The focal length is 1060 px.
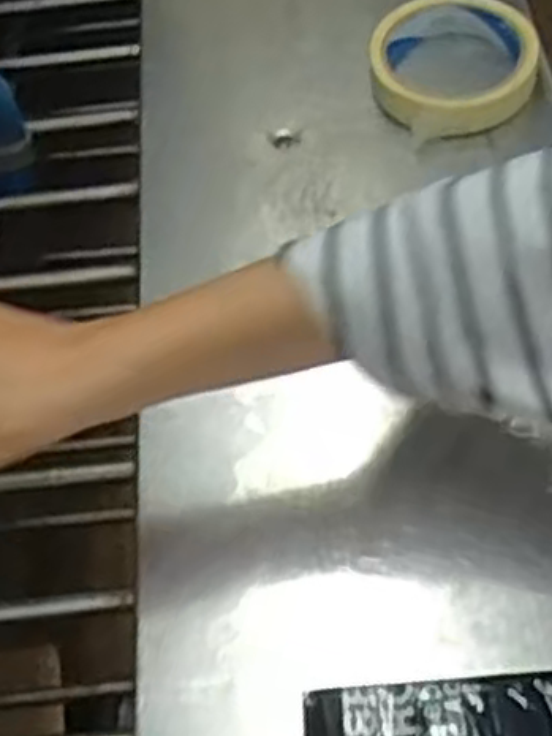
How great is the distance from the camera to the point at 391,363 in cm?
37.8

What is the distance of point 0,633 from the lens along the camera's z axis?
2.575 feet

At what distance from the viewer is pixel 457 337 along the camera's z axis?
1.192 ft

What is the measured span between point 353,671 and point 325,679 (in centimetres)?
1.1

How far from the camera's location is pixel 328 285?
36.3 cm

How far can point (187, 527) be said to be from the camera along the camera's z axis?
498mm

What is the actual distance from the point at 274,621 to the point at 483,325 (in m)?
0.153

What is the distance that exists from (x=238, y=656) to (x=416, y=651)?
0.070 m

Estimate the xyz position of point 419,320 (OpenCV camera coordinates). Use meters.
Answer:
(0.050, -0.017, 0.362)

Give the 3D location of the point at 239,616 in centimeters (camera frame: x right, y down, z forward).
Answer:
(-1.4, 10.1, 43.8)

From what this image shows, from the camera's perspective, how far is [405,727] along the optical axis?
39.7 centimetres

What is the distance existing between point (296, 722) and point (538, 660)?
96mm

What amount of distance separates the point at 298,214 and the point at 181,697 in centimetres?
25.3

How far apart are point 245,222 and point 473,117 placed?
0.449 feet

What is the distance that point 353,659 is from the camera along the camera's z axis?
0.418 metres

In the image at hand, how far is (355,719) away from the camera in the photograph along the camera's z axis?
0.402 metres

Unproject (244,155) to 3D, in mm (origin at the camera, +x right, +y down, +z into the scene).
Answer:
(-17, -118, 583)

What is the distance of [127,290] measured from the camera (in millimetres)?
607
